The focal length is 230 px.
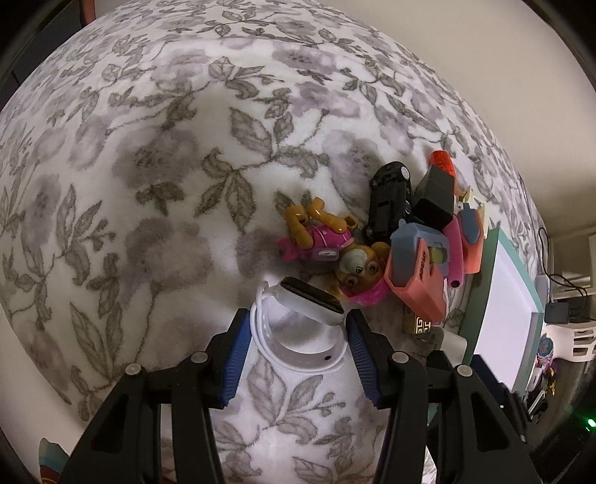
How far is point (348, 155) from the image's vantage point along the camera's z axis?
176mm

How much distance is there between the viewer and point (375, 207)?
16.5cm

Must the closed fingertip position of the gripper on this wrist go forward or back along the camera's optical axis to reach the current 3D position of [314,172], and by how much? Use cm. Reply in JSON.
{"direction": "forward", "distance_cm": 3.5}

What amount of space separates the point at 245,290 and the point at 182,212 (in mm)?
67

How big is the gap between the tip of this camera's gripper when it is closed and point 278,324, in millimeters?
19

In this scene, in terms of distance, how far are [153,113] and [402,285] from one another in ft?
0.73

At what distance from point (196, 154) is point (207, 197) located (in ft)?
0.12

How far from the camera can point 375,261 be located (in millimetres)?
129

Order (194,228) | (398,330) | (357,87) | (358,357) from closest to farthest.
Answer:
(358,357) → (194,228) → (398,330) → (357,87)

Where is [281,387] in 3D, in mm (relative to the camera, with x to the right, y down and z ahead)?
(-10, 89, 136)

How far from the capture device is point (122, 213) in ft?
0.41

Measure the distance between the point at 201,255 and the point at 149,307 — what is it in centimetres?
4.9

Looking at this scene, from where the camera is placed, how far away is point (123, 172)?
126mm

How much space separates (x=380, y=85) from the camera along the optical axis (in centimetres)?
20.8

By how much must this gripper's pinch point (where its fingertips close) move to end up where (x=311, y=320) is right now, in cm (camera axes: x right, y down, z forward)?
(1.0, 0.9, 1.8)

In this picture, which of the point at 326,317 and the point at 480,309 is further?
the point at 480,309

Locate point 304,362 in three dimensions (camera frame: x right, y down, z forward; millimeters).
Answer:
(4, 61, 120)

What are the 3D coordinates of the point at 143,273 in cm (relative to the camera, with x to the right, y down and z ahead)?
(-9.9, 1.2, 12.3)

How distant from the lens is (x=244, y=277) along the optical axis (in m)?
0.14

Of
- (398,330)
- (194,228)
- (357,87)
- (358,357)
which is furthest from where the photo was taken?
(357,87)

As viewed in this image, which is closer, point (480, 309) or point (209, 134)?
point (209, 134)

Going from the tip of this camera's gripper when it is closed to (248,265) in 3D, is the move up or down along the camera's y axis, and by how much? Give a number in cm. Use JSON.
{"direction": "up", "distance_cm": 2.8}

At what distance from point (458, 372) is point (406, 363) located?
22 millimetres

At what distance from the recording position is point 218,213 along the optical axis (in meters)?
0.14

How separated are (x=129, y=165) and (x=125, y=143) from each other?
25mm

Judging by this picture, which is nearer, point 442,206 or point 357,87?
point 442,206

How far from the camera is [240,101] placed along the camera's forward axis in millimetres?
158
